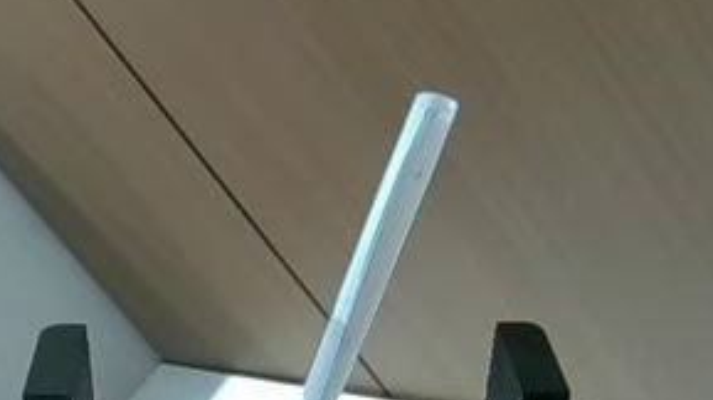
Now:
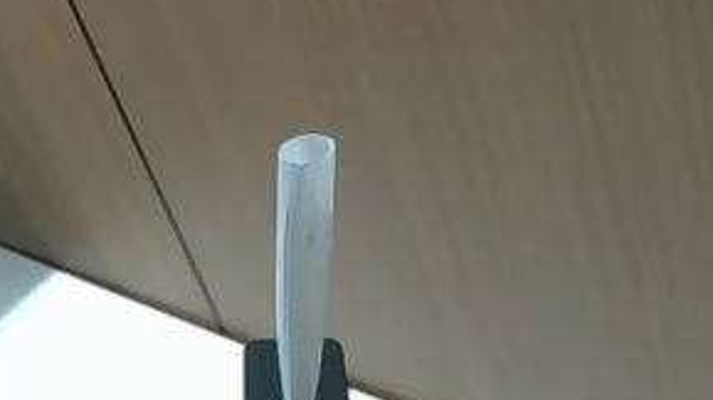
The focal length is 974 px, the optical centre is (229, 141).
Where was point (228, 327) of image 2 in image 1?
[392, 390]
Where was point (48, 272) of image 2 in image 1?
[223, 378]
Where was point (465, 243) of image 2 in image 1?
[564, 236]
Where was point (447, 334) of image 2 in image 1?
[585, 336]
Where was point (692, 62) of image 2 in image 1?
out of view
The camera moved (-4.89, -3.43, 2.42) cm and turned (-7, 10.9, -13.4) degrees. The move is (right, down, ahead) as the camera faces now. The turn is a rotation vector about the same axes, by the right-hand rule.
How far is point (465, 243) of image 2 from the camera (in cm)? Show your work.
In image 1: (564, 236)
Lens distortion: small
Without the rotation = (564, 236) rotated by (7, -10.9, 13.4) degrees = (351, 166)
Parallax in x = 351 - 465 = -114 px
Pixels from centre = 351 - 229 = 122 px
Depth = (focal length × move right - pixels from centre × move ahead) / parallax = (974 × (-4.89) - 122 × 2.42) / (-114) = (-4762.86 - 295.24) / (-114) = -5058.1 / (-114) = 44.4 cm
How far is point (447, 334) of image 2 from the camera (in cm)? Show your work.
In image 1: (585, 336)
Lens distortion: small
Without the rotation = (585, 336) rotated by (7, -10.9, 13.4) degrees = (346, 260)
Parallax in x = 346 - 447 = -101 px
Pixels from centre = 346 - 229 = 117 px
Depth = (focal length × move right - pixels from centre × move ahead) / parallax = (974 × (-4.89) - 117 × 2.42) / (-101) = (-4762.86 - 283.14) / (-101) = -5046 / (-101) = 50.0 cm
